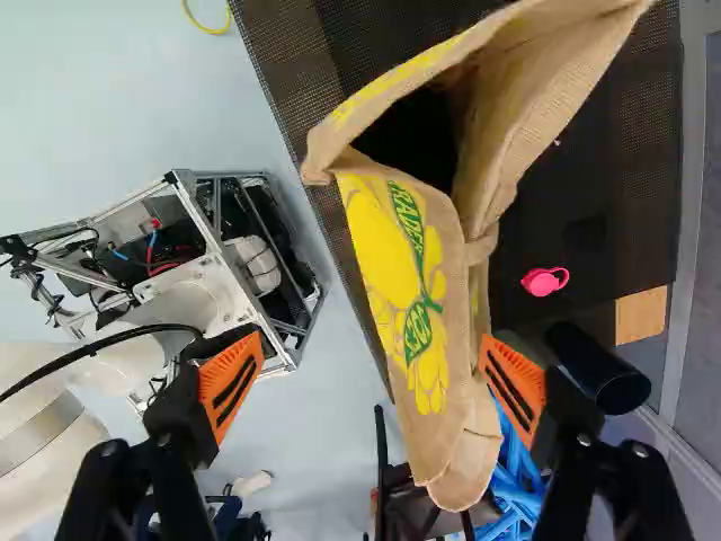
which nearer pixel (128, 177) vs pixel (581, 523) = pixel (581, 523)
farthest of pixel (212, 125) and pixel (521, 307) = pixel (212, 125)
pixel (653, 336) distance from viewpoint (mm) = 595
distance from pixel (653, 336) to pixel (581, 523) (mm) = 779
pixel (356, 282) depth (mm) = 534
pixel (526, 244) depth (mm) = 528
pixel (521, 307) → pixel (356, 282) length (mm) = 348
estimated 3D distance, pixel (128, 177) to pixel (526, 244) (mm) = 1427
